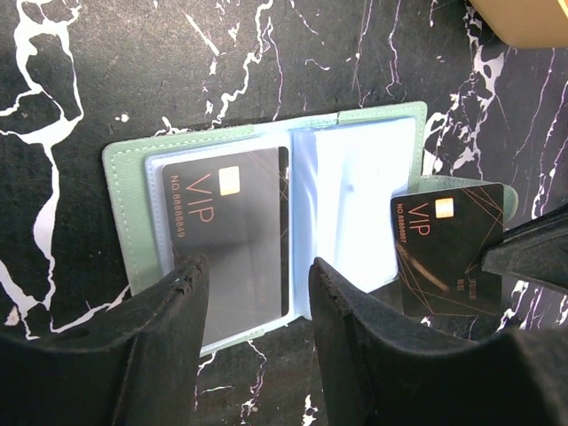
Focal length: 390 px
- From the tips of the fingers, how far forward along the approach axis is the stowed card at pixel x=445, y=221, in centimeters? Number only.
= 4.5
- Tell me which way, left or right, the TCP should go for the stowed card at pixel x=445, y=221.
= right
